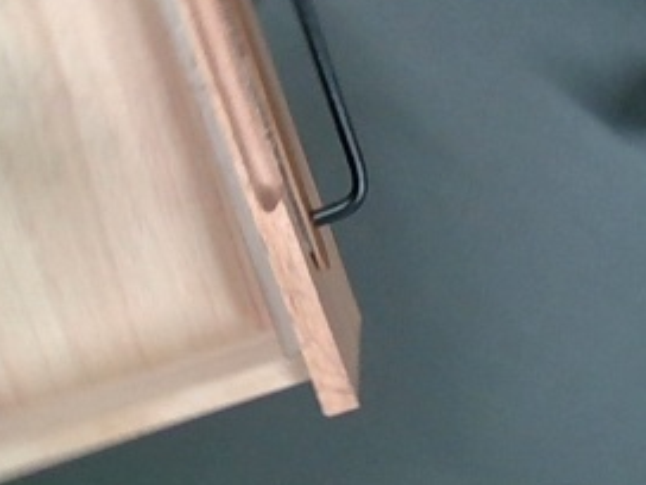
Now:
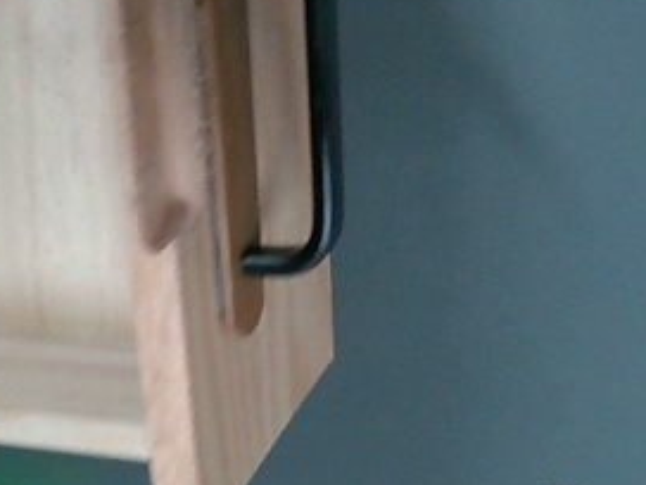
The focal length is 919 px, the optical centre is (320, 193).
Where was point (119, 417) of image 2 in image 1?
[252, 365]
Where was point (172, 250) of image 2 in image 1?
[281, 207]
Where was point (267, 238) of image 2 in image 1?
[318, 204]
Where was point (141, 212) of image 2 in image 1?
[253, 190]
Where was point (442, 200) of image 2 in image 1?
[379, 208]
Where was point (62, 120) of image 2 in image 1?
[122, 196]
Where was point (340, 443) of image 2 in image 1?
[361, 436]
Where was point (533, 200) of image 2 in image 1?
[445, 184]
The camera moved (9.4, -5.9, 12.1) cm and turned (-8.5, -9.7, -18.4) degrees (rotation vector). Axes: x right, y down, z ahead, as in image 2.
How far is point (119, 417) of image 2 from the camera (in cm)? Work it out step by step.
Match in image 1: (252, 365)
Lens distortion: small
Without the rotation = (252, 365) rotated by (8.5, 9.7, 18.4) degrees = (377, 224)
Disparity in x = 377 − 119 = 258 px
Pixels from centre = 377 − 320 = 57 px
Depth = (focal length × move right − pixels from centre × move ahead) / disparity = (919 × 9.4 − 57 × 12.1) / 258 = (8638.6 − 689.7) / 258 = 7948.9 / 258 = 30.8 cm
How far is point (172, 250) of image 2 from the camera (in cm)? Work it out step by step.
Match in image 1: (281, 207)
Lens distortion: small
Without the rotation = (281, 207) rotated by (8.5, 9.7, 18.4) degrees = (455, 83)
Disparity in x = 455 − 172 = 283 px
Pixels from centre = 455 − 320 = 135 px
Depth = (focal length × move right − pixels from centre × move ahead) / disparity = (919 × 9.4 − 135 × 12.1) / 283 = (8638.6 − 1633.5) / 283 = 7005.1 / 283 = 24.8 cm
